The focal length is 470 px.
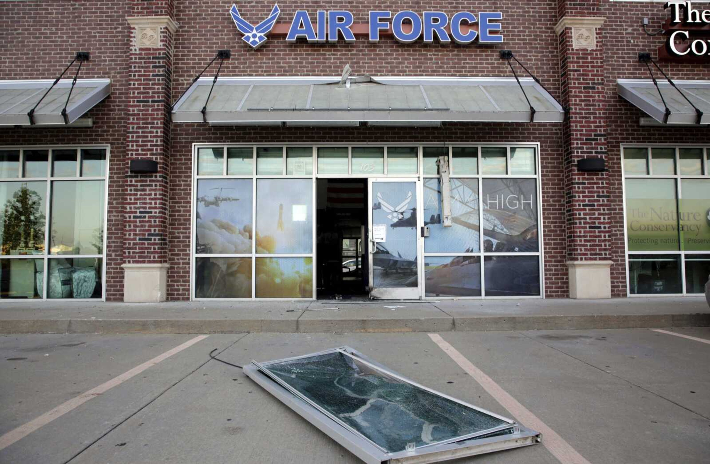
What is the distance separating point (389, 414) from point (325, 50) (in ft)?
28.2

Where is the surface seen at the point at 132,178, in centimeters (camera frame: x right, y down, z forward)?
(-454, -110, 949)

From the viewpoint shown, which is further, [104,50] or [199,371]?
[104,50]

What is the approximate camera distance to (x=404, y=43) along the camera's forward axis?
1010 cm

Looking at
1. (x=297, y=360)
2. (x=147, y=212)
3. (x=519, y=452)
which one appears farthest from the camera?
(x=147, y=212)

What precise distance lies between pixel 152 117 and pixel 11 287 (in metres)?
4.75

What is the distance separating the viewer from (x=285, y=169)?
9.96 metres

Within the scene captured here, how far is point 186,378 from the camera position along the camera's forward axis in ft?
15.5

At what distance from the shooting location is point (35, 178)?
9945 millimetres

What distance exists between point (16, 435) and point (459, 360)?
13.8 feet

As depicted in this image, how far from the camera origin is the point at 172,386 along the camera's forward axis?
14.6 ft

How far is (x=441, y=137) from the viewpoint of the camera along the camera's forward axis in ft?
32.8

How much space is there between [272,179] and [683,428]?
322 inches

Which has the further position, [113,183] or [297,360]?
[113,183]

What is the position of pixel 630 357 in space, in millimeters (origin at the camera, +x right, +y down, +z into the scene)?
(3273, 1495, 5531)

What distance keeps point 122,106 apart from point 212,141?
6.81 ft

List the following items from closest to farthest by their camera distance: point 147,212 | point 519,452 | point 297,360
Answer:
point 519,452, point 297,360, point 147,212

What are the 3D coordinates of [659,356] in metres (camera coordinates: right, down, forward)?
(3.66, 1.50, 5.59)

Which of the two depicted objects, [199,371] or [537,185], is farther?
[537,185]

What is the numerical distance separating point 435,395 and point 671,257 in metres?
8.79

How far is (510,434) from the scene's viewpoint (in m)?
3.10

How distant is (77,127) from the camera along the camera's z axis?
32.4 feet

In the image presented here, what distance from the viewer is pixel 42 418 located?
3621 millimetres
